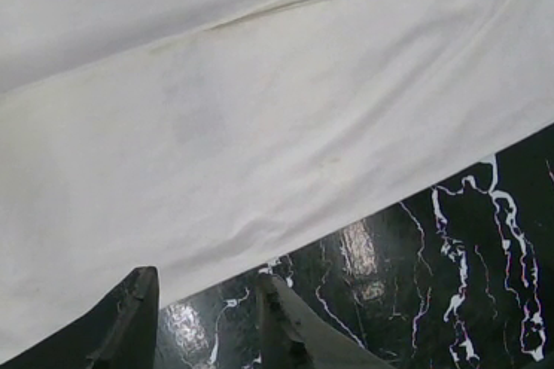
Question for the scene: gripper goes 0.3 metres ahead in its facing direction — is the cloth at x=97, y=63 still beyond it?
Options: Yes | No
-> No
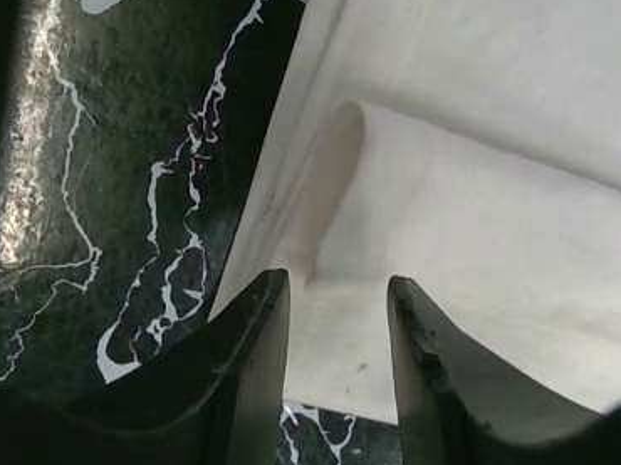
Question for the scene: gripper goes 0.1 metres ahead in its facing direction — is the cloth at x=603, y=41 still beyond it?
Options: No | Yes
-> No
